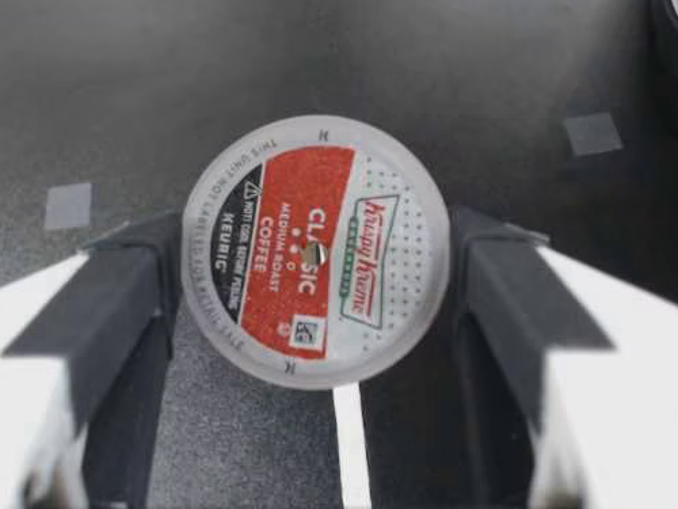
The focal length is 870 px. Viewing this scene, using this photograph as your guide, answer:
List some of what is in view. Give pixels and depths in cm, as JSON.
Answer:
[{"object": "capsule", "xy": [316, 249], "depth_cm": 12.2}]

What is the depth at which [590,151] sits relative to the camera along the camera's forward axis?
34.2 cm

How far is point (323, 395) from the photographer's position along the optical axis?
0.978 feet

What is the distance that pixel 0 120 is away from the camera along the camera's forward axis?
37.6 centimetres

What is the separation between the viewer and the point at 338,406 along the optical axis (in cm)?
29.6

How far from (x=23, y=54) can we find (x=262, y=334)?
0.323m

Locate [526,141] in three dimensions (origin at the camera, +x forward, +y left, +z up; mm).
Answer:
(347, -75, 45)

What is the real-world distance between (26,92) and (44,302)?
329 mm

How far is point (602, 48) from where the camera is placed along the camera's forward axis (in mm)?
368

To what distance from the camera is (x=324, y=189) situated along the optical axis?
123 mm

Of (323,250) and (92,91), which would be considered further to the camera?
(92,91)

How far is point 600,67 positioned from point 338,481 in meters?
0.204

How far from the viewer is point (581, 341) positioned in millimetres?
74

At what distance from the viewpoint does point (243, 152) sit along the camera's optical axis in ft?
0.409

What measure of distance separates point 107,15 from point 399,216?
324 millimetres

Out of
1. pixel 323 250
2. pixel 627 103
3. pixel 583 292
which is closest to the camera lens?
pixel 583 292

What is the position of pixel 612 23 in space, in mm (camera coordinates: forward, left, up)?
(374, -117, 99)

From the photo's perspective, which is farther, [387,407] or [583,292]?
[387,407]
